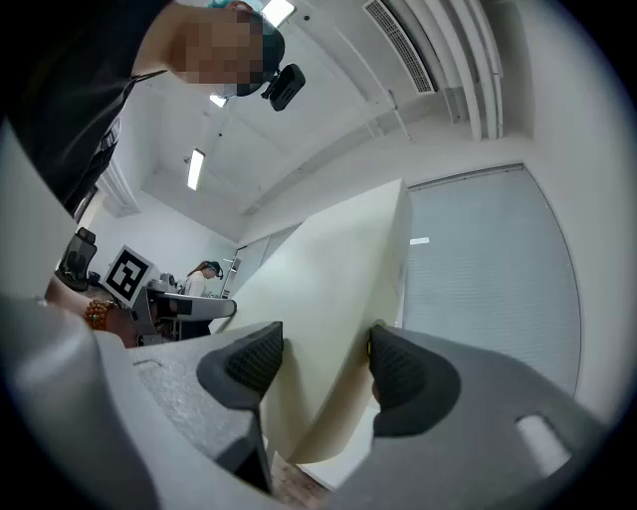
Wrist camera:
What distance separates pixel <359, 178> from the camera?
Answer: Approximately 5.6 feet
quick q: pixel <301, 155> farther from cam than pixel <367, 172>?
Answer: Yes
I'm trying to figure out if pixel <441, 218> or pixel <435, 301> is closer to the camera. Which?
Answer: Pixel <435, 301>
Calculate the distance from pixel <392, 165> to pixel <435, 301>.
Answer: Approximately 4.7 feet
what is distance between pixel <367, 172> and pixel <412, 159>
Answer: Approximately 1.8 feet
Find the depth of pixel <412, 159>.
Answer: Approximately 4.3 feet
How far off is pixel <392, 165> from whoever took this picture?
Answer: Approximately 4.8 feet
